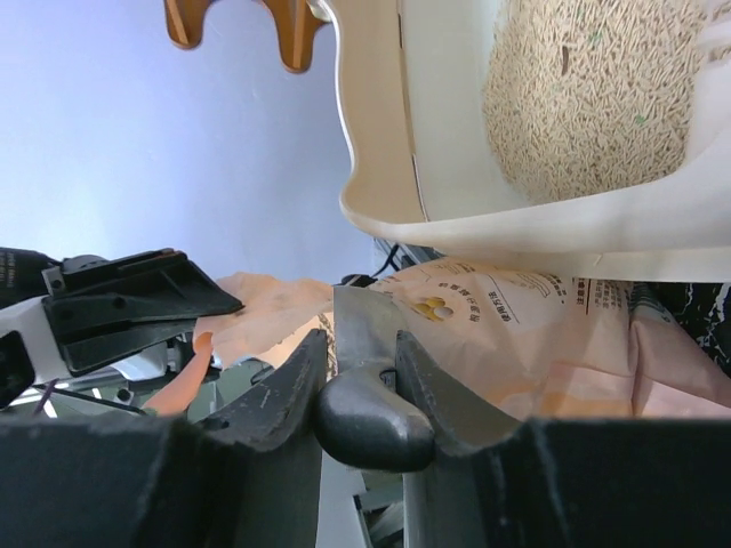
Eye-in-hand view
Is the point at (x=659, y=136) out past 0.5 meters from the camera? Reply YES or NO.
NO

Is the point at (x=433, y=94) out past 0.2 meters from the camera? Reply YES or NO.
YES

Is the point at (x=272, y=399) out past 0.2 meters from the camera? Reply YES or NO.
NO

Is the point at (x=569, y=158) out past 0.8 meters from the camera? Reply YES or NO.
NO

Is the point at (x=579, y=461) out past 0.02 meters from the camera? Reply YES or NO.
YES

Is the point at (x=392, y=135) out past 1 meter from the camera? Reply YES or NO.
NO

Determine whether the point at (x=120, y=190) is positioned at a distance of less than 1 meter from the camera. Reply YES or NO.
YES

